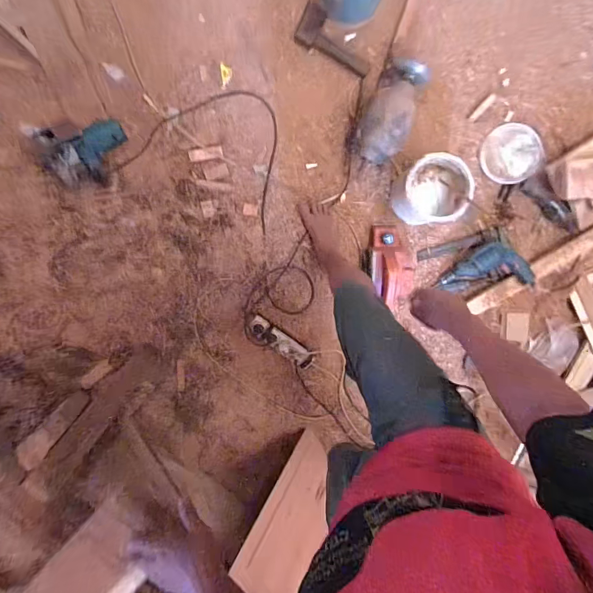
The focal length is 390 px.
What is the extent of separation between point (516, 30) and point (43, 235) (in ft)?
5.560

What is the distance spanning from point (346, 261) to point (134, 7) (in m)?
1.091

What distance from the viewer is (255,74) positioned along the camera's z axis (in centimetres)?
125.9

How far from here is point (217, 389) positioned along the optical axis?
1.492 m

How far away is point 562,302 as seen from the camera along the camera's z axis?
137.3 cm

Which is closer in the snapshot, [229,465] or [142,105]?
[142,105]

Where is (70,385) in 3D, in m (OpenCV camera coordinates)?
(-0.737, 0.290, 1.284)

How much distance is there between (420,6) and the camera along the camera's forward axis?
124.3 centimetres

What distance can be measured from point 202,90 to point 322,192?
20.12 inches

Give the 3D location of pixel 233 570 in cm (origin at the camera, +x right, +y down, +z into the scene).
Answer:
(-17.5, 76.1, 109.2)

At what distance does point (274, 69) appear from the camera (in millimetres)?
1255

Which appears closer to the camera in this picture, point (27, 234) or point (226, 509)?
point (27, 234)

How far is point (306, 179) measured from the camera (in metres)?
1.310

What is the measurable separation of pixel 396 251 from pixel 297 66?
0.672 m

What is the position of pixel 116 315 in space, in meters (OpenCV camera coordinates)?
(-0.631, 0.068, 1.378)

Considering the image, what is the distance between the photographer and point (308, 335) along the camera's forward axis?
1.390 meters

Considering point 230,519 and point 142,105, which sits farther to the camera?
point 230,519

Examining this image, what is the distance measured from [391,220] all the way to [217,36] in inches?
32.36

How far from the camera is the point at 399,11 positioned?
4.069 feet

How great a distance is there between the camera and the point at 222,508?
4.894 feet

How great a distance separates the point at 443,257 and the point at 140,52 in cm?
121.9
